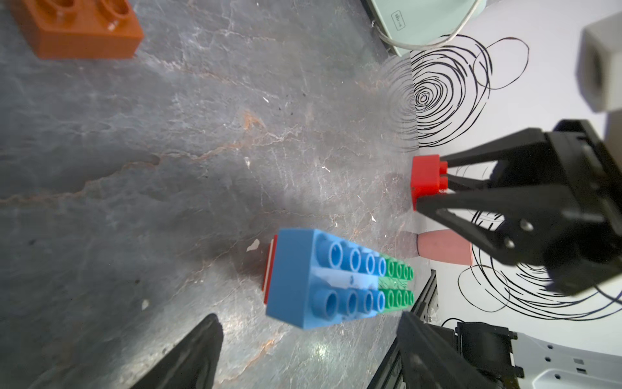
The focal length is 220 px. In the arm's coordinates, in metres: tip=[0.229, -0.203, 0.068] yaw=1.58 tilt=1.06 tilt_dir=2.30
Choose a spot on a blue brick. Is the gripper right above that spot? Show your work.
Blue brick: at (327, 272)
Spot straight below the gripper: (227, 295)
Error right in the picture ≈ -0.009 m, ignoring height (the point only appears right of the landing spot because of the viewpoint)
Error up in the picture ≈ 0.022 m
Picture right, in the arm's axes = (cos(yaw), sin(yaw)) = (cos(1.58), sin(1.58)) = (-0.009, 1.000)
Picture up, in the arm's axes = (-sin(yaw), cos(yaw)) = (-1.000, -0.009)
Move = error right × picture right + error up × picture up = -0.009 × (-0.009, 1.000) + 0.022 × (-1.000, -0.009) = (-0.022, -0.009) m
Goal = tip + move = (0.229, -0.203) + (-0.022, -0.009) = (0.207, -0.212) m
Length of the move = √((-0.022)² + (-0.009)²) = 0.024 m
Lined up (within 0.02 m)? 0.024 ≥ 0.02, so no
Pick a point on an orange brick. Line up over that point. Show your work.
Orange brick: at (68, 29)
Spot straight below the gripper: (227, 295)
Error right in the picture ≈ -0.077 m
Error up in the picture ≈ 0.101 m
Picture right, in the arm's axes = (cos(yaw), sin(yaw)) = (cos(1.58), sin(1.58)) = (-0.009, 1.000)
Picture up, in the arm's axes = (-sin(yaw), cos(yaw)) = (-1.000, -0.009)
Move = error right × picture right + error up × picture up = -0.077 × (-0.009, 1.000) + 0.101 × (-1.000, -0.009) = (-0.100, -0.078) m
Goal = tip + move = (0.229, -0.203) + (-0.100, -0.078) = (0.129, -0.281) m
Length of the move = √((-0.100)² + (-0.078)²) = 0.127 m
Lined up already (within 0.02 m)? 0.127 ≥ 0.02, so no
